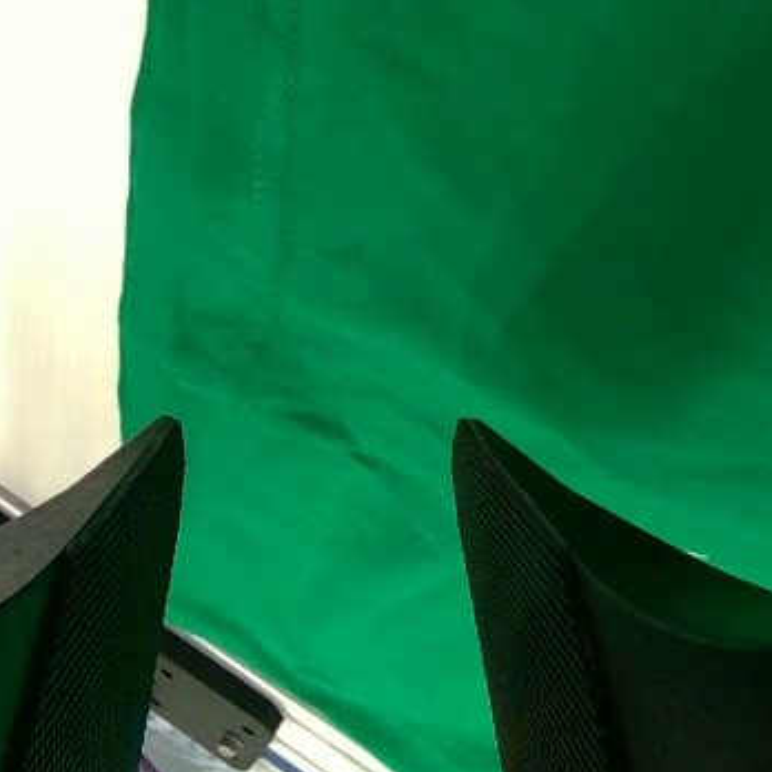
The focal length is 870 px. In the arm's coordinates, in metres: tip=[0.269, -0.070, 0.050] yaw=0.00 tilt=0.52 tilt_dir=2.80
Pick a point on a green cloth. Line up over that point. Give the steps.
Green cloth: pixel (606, 131)
Spot straight below the gripper: (400, 327)
Offset right in the picture ≈ 0.031 m
Offset up in the picture ≈ 0.052 m
Picture right, in the arm's axes = (cos(yaw), sin(yaw)) = (cos(0.00), sin(0.00)) = (1.000, 0.000)
Picture up, in the arm's axes = (-sin(yaw), cos(yaw)) = (0.000, 1.000)
Move = offset right × picture right + offset up × picture up = 0.031 × (1.000, 0.000) + 0.052 × (0.000, 1.000) = (0.031, 0.052) m
Goal = tip + move = (0.269, -0.070) + (0.031, 0.052) = (0.300, -0.018) m
Distance to move = √(0.031² + 0.052²) = 0.061 m
Already lined up (within 0.02 m)? 0.061 ≥ 0.02, so no
